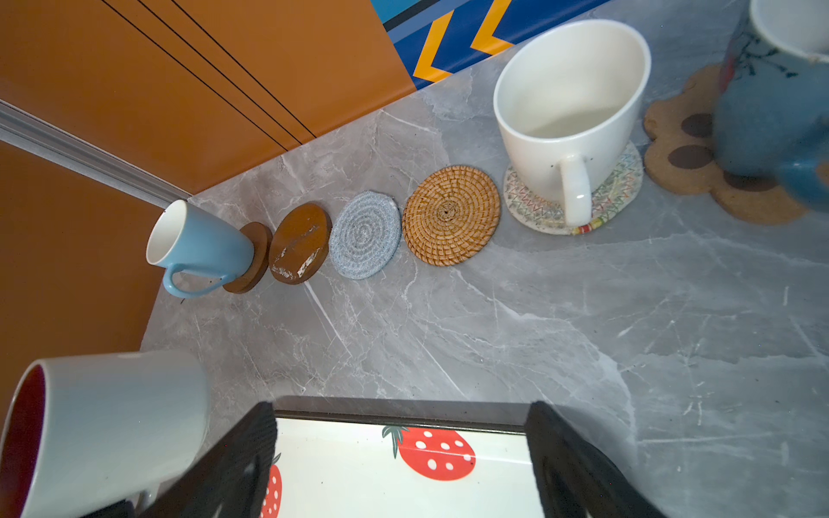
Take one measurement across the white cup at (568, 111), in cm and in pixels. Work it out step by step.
Actual size ≈ 8.7 cm
Opposite edges: (498, 78), (628, 140)
Apparent size = √((628 − 498)² + (140 − 78)²) = 144 px
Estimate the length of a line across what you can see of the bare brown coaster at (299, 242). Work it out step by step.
Actual size ≈ 10.9 cm
Opposite edges: (279, 281), (322, 208)
Apparent size = √((322 − 279)² + (281 − 208)²) = 85 px
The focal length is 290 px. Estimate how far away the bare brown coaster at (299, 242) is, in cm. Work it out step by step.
Distance from the camera = focal length × actual size / apparent size = 290 × 10.9 / 85 = 37.2 cm
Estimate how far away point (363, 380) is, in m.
0.295
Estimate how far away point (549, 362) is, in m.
0.224
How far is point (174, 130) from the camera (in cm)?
51.4
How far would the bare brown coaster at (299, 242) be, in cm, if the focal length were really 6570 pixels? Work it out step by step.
Distance from the camera = focal length × actual size / apparent size = 6570 × 10.9 / 85 = 842.5 cm
